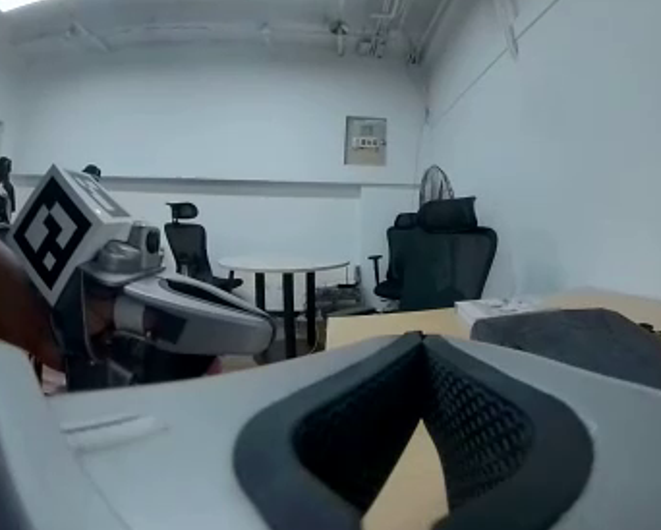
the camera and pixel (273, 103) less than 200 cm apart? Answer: No
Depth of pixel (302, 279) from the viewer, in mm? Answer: Somewhere near 2743 mm.
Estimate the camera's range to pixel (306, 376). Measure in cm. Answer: Approximately 8.5 cm.
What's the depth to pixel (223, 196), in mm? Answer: Its depth is about 2894 mm.
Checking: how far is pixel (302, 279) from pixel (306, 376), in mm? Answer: Around 2671 mm.
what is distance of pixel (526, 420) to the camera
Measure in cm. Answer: Its depth is about 5.6 cm.
